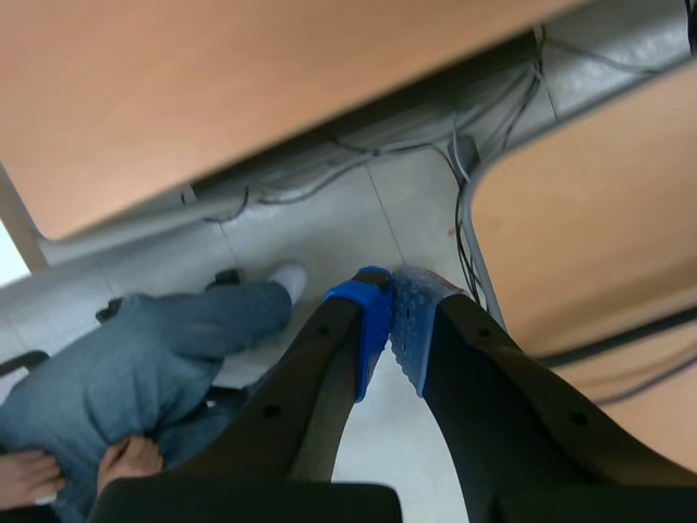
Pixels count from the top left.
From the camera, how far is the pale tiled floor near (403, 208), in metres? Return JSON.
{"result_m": 1.111}
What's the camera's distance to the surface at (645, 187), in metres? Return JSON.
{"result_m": 0.334}
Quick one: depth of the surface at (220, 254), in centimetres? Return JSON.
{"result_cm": 123.1}
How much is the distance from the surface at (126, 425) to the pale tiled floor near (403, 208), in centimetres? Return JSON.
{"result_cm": 77.5}
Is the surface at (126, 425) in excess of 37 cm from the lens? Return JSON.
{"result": true}
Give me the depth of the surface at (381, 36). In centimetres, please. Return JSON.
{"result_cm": 37.1}
